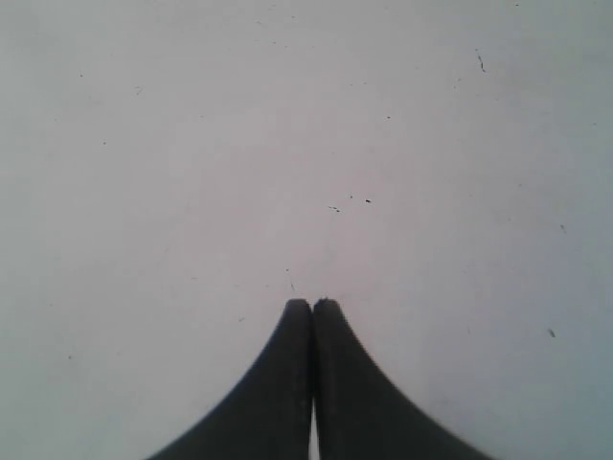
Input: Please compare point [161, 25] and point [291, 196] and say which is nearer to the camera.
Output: point [291, 196]
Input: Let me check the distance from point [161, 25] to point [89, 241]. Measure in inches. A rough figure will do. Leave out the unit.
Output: 13
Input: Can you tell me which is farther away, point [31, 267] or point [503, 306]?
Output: point [31, 267]
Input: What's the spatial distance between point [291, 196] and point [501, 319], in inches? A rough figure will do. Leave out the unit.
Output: 6
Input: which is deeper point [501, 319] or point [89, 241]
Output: point [89, 241]
